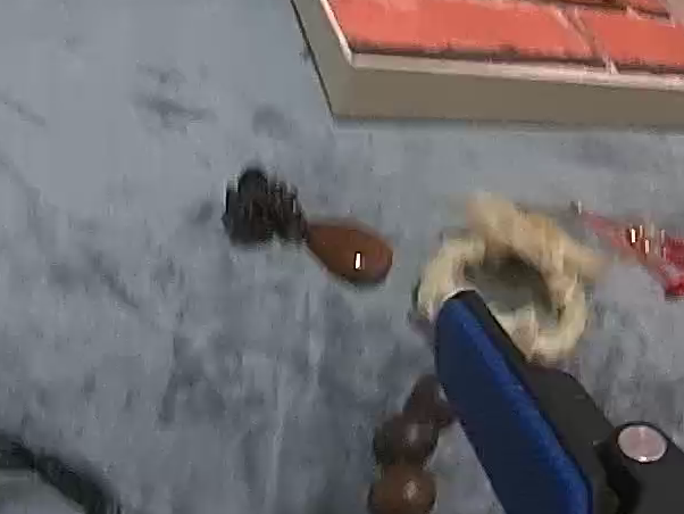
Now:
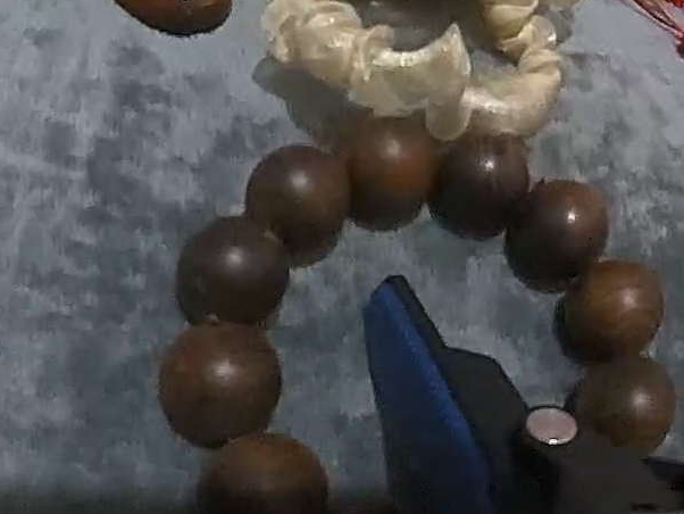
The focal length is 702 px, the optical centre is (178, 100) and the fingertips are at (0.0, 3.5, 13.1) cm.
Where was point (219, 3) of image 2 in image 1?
[384, 269]
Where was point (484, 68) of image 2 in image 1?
[543, 323]
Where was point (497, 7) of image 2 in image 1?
[553, 282]
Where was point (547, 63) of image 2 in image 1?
[577, 318]
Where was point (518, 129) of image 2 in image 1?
[558, 357]
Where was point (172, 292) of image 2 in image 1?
[371, 448]
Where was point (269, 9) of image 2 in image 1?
[423, 288]
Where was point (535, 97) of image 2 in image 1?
[569, 337]
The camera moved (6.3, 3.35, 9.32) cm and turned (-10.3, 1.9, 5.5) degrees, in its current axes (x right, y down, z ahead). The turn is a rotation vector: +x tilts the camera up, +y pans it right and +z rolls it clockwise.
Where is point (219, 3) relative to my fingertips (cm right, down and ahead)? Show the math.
Same point in image 1: (384, 269)
Lens distortion: too large to triangulate
Depth ~ 16.5 cm
Right of the camera = (x - centre x) * depth / focal length = (219 - 178) * 16.5 / 702 = 1.0 cm
Down from the camera = (y - centre y) * depth / focal length = (3 - 100) * 16.5 / 702 = -2.3 cm
From the fingertips = (right, down, depth) - fingertips = (1.0, -2.3, 16.5) - (0.0, 3.5, 13.1) = (1.0, -5.8, 3.4) cm
Would the fingertips close on that exact spot? no
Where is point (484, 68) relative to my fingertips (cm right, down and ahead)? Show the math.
Same point in image 1: (543, 323)
Lens distortion: too large to triangulate
Depth ~ 15.5 cm
Right of the camera ~ 7.3 cm
Down from the camera ~ -0.8 cm
From the fingertips = (right, down, depth) - fingertips = (7.3, -0.8, 15.5) - (0.0, 3.5, 13.1) = (7.3, -4.3, 2.4) cm
Would the fingertips close on that exact spot? no
